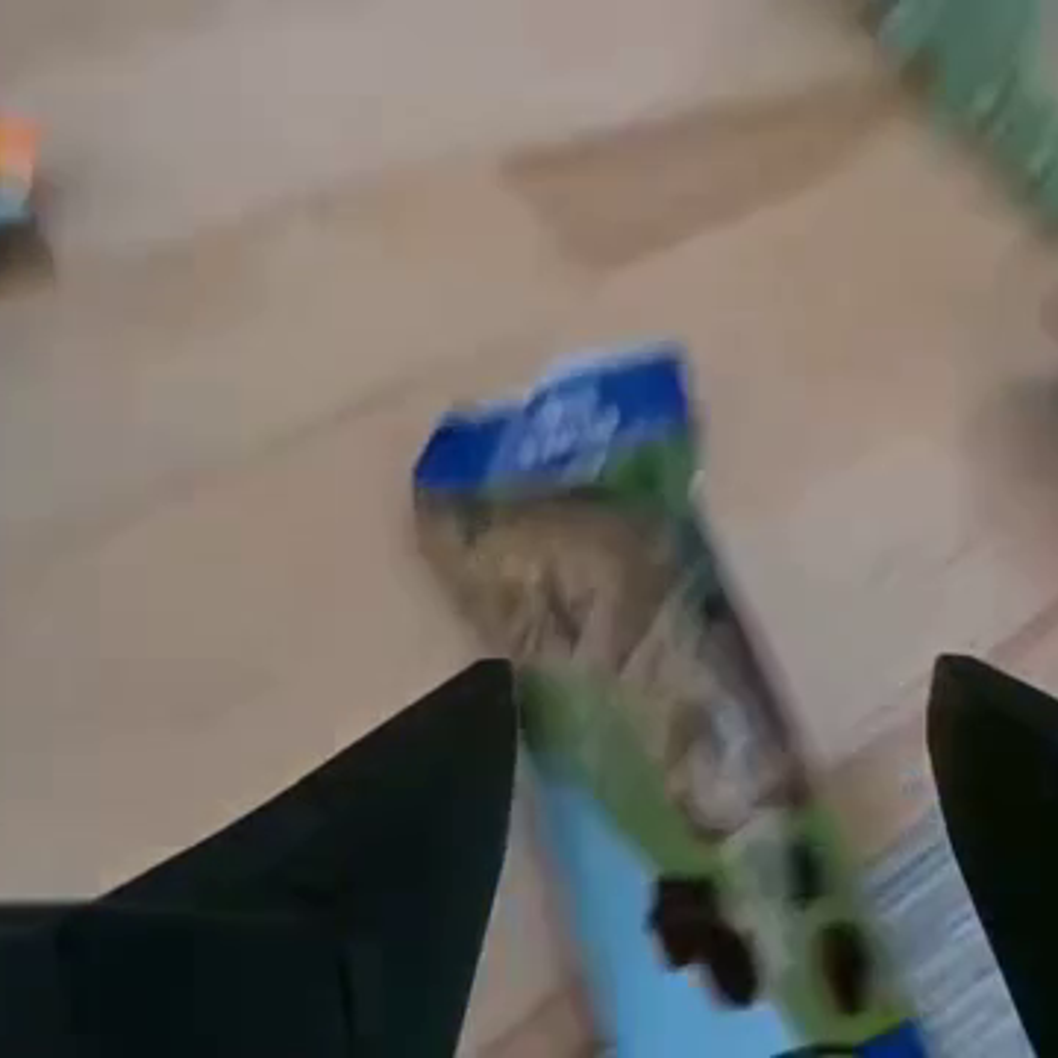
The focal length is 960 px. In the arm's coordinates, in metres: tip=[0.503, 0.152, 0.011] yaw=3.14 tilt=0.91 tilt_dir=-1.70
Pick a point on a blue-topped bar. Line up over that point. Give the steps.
Blue-topped bar: at (618, 636)
Where the gripper would land: (703, 731)
Error right in the picture ≈ -0.011 m
Error up in the picture ≈ 0.011 m
Picture right, in the arm's axes = (cos(yaw), sin(yaw)) = (cos(3.14), sin(3.14)) = (-1.000, 0.002)
Picture up, in the arm's axes = (-sin(yaw), cos(yaw)) = (-0.002, -1.000)
Move = error right × picture right + error up × picture up = -0.011 × (-1.000, 0.002) + 0.011 × (-0.002, -1.000) = (0.011, -0.011) m
Goal = tip + move = (0.503, 0.152) + (0.011, -0.011) = (0.514, 0.141) m
Distance to move = √(0.011² + (-0.011)²) = 0.016 m
Already lined up (within 0.02 m)? 0.016 < 0.02, so yes
